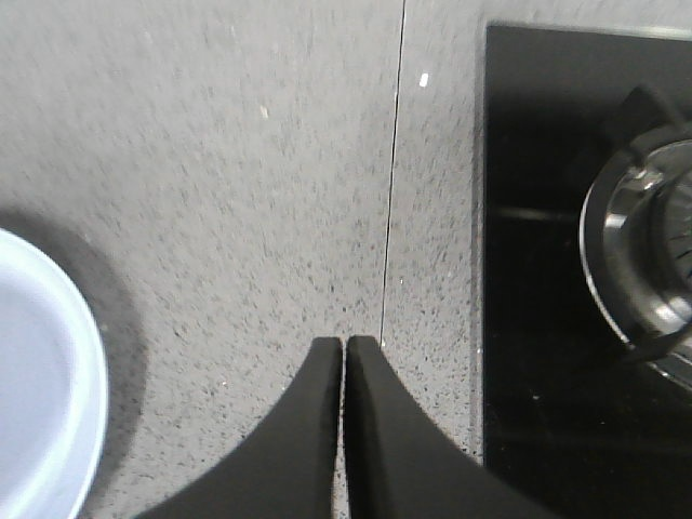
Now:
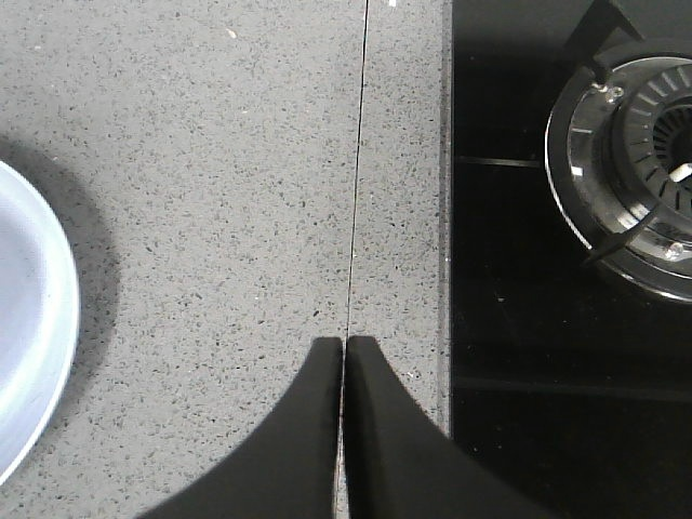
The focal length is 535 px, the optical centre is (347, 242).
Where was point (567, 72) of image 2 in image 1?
[602, 154]
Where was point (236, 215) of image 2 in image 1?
[264, 300]
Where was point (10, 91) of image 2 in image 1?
[46, 169]
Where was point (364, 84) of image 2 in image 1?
[395, 165]
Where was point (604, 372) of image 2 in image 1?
[643, 478]
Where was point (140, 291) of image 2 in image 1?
[166, 379]
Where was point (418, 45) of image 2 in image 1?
[450, 124]
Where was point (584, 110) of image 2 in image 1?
[620, 197]
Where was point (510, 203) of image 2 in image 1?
[544, 292]
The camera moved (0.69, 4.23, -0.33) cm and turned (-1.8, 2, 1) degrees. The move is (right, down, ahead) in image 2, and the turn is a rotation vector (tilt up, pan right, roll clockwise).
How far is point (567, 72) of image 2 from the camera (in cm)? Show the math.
Same point in image 1: (602, 154)
Lens distortion: small
Without the rotation = (602, 154) rotated by (1.8, -2, -1) degrees = (579, 134)
Parallax in y = 134 - 72 = 62 px
Pixels from centre = 134 - 242 = -108 px
Depth = (focal length × move down - pixels from centre × move ahead) / parallax = (535 × 4.23 - (-108) × (-0.33)) / 62 = (2263.05 - 35.64) / 62 = 2227.41 / 62 = 35.9 cm
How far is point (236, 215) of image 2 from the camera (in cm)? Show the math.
Same point in image 1: (264, 300)
Lens distortion: small
Without the rotation = (264, 300) rotated by (1.8, -2, -1) degrees = (246, 285)
Parallax in y = 285 - 215 = 70 px
Pixels from centre = 285 - 242 = 43 px
Depth = (focal length × move down - pixels from centre × move ahead) / parallax = (535 × 4.23 - 43 × (-0.33)) / 70 = (2263.05 - (-14.19)) / 70 = 2277.24 / 70 = 32.5 cm
